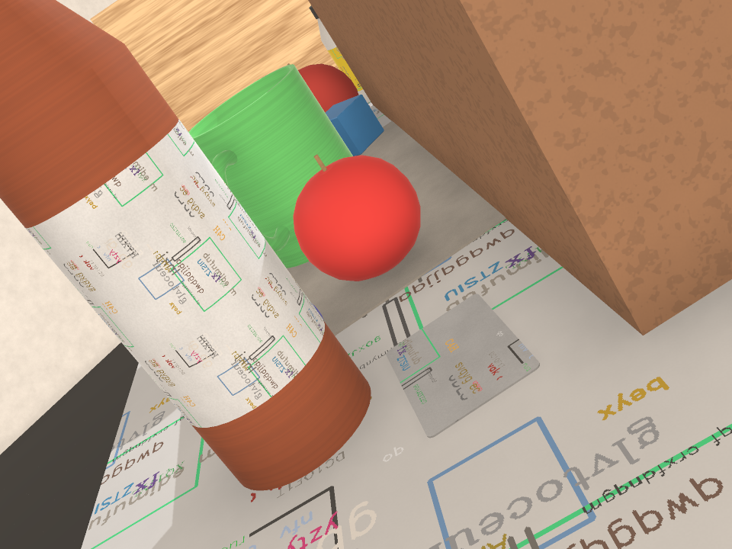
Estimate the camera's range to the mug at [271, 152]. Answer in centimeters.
56.1
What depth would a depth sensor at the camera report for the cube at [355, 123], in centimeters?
74.4
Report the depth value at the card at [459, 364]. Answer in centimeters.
37.7
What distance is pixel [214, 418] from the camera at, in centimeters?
36.3
